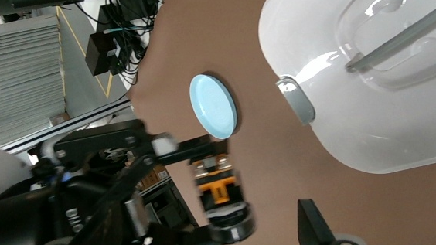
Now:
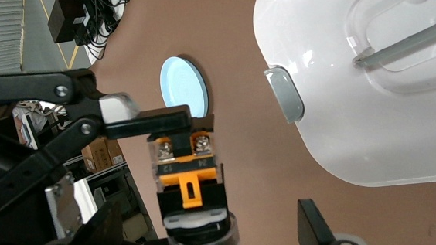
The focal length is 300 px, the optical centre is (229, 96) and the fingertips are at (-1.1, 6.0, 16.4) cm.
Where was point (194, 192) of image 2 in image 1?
[222, 193]
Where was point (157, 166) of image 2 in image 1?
[195, 179]
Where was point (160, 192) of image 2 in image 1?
[201, 195]
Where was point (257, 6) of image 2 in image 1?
[261, 27]
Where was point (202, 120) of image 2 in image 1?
[221, 145]
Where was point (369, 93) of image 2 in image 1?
[367, 92]
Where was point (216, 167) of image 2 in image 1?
[233, 176]
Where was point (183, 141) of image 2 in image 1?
[210, 162]
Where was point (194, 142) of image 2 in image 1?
[217, 162]
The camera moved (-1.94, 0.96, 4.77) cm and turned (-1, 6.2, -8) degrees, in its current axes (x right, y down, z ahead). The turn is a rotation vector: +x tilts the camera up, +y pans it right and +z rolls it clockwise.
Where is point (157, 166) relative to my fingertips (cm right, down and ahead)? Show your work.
Same point in image 1: (195, 179)
Lens distortion: small
With the camera's turn undone = (195, 179) rotated by (1, -6.2, 8) degrees = (151, 167)
Disparity in x = 151 - 157 = -6 px, too small to triangulate
Estimated depth ≈ 16.7 cm
Right of the camera = (x - centre x) * depth / focal length = (157 - 229) * 16.7 / 300 = -4.0 cm
Down from the camera = (y - centre y) * depth / focal length = (166 - 96) * 16.7 / 300 = 3.9 cm
Offset = (right, down, depth) - fingertips = (-4.0, 3.9, 16.7) - (-1.1, 6.0, 16.4) = (-2.9, -2.1, 0.3) cm
Would the fingertips close on that exact spot? no
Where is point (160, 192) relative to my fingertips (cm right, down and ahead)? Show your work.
Same point in image 1: (201, 195)
Lens distortion: small
With the camera's turn undone = (201, 195) rotated by (1, -6.2, 8) degrees = (155, 184)
Disparity in y = 184 - 192 = -8 px, too small to triangulate
Estimated depth ≈ 17.2 cm
Right of the camera = (x - centre x) * depth / focal length = (160 - 229) * 17.2 / 300 = -4.0 cm
Down from the camera = (y - centre y) * depth / focal length = (192 - 96) * 17.2 / 300 = 5.5 cm
Offset = (right, down, depth) - fingertips = (-4.0, 5.5, 17.2) - (-1.1, 6.0, 16.4) = (-2.9, -0.5, 0.8) cm
Would the fingertips close on that exact spot? maybe
